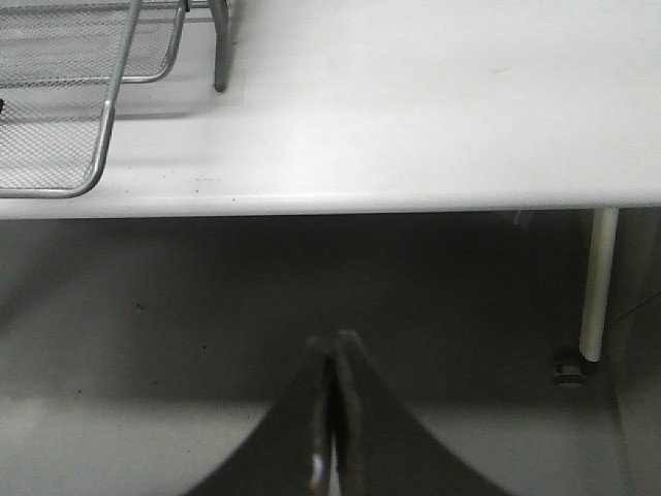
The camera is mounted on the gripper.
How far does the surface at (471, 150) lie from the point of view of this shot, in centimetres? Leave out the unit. 40.8
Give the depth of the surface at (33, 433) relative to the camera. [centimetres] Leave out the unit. 107.8
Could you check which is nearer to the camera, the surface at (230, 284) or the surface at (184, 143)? surface at (184, 143)
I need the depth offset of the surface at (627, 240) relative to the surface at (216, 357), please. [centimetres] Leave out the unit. -30.4
